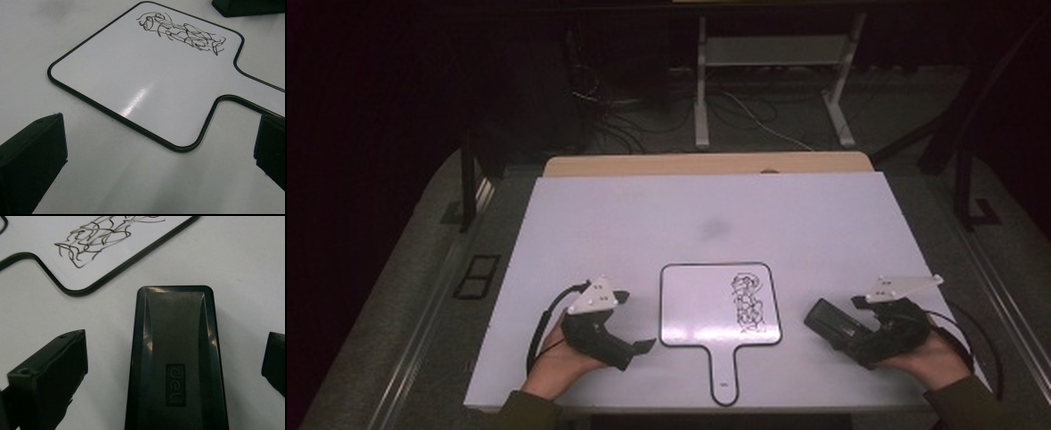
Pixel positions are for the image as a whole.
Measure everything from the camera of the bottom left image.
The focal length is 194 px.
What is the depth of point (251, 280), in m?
0.157
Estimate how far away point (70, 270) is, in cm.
16.7
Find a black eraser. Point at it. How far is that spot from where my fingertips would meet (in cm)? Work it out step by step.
Where the fingertips would meet: pixel (169, 334), depth: about 11.2 cm
Black eraser: pixel (175, 359), depth: about 10.4 cm
Ahead = object depth - fingertip depth = 10.4 - 11.2 = -0.8 cm
Right of the fingertips: about 0.3 cm
Down from the fingertips: about 1.3 cm
Distance = sqrt(ahead^2 + right^2 + down^2) = sqrt((-0.8)^2 + 0.3^2 + 1.3^2) = 1.6 cm
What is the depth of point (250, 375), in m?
0.125
